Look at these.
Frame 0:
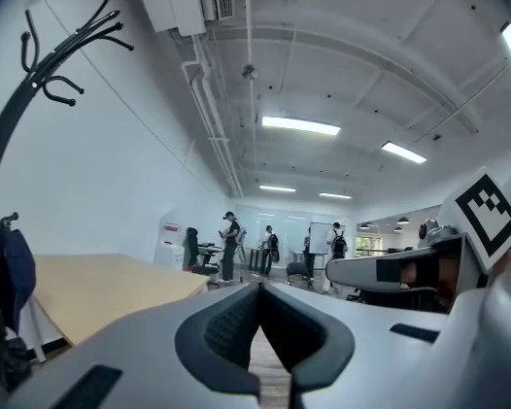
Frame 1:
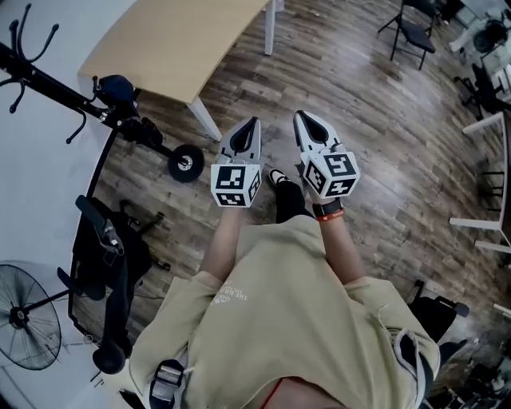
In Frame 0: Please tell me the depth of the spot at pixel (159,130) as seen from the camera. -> The spot at pixel (159,130) has a depth from the camera of 5.5 feet.
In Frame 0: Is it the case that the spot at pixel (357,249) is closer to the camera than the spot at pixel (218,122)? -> no
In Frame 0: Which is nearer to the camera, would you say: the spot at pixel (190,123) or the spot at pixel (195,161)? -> Between the spot at pixel (190,123) and the spot at pixel (195,161), the one closer to the camera is the spot at pixel (190,123).
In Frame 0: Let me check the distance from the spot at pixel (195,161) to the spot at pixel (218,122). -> The spot at pixel (195,161) and the spot at pixel (218,122) are 3.1 feet apart.
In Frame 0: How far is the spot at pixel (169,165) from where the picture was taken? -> Along the camera's viewing axis, the spot at pixel (169,165) is 6.6 feet out.
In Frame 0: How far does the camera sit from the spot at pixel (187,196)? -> The depth of the spot at pixel (187,196) is 8.6 feet.
